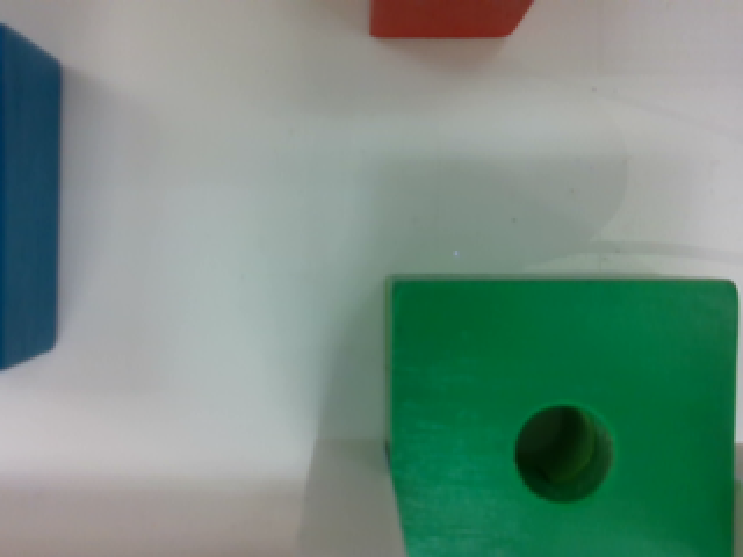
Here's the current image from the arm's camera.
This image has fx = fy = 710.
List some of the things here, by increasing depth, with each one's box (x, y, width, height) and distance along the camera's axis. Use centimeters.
- green block: [388, 278, 350, 279], 11.8 cm
- blue block: [0, 26, 63, 343], 12.8 cm

